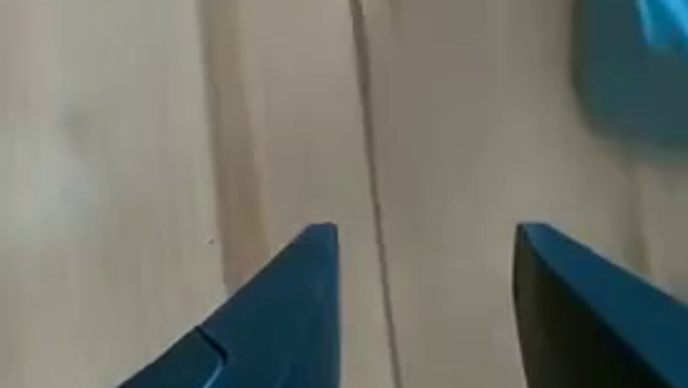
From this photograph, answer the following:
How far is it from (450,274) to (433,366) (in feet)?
0.09

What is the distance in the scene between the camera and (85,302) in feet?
0.69

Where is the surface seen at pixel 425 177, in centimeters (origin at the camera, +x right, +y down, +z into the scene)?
(2.4, -0.5, 23.5)

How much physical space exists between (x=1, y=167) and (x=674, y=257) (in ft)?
0.65

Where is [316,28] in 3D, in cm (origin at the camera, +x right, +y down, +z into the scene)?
(-0.8, -4.8, 22.9)

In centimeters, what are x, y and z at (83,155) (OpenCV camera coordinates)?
(-6.8, -1.0, 21.3)

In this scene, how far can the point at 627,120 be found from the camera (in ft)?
0.76

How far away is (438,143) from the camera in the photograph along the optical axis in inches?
9.30

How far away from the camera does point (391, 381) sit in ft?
0.76

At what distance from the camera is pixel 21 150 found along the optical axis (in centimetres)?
20.9

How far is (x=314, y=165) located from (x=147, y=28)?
0.193 ft

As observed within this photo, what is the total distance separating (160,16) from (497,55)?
10.0 centimetres

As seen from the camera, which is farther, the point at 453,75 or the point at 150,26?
the point at 453,75

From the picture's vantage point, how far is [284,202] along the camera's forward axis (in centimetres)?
22.5

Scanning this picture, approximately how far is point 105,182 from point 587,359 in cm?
15.5

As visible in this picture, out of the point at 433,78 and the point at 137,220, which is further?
the point at 433,78

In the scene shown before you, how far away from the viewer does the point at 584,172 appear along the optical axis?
0.25 meters

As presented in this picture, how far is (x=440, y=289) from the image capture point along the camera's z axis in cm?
23.5

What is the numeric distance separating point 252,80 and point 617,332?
6.31 inches

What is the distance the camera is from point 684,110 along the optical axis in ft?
0.69
